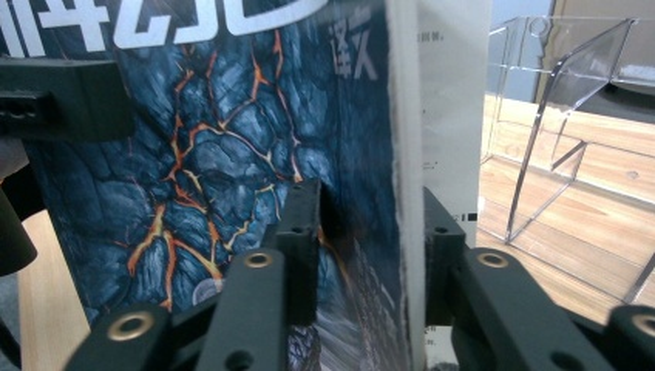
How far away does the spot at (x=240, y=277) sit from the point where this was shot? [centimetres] I'd estimate 6.7 centimetres.
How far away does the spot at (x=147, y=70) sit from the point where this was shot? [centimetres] I'd estimate 13.7 centimetres.
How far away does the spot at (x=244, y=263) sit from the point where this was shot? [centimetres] I'd estimate 7.1 centimetres.
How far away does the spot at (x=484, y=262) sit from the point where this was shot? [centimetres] I'd estimate 7.1 centimetres.
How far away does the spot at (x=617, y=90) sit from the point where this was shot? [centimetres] I'd estimate 166.6 centimetres.
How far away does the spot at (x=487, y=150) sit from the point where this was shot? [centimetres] I'd estimate 38.0 centimetres.
